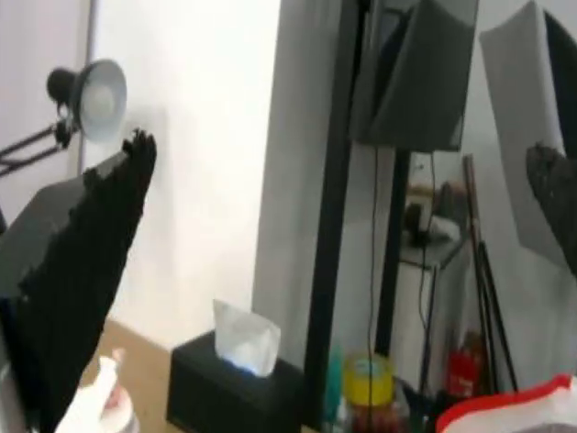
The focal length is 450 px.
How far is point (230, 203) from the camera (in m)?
0.91
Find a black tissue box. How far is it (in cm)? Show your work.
Location: (218, 401)
Edge pixels: (169, 382), (302, 392)
Apparent span = √((302 - 169)² + (392 - 382)²) = 133 px
Actual span ≈ 21.9 cm
Distance = focal length · actual span / apparent span = 450 · 21.9 / 133 = 74.1 cm
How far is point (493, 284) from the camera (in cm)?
253.5
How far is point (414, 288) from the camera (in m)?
1.82
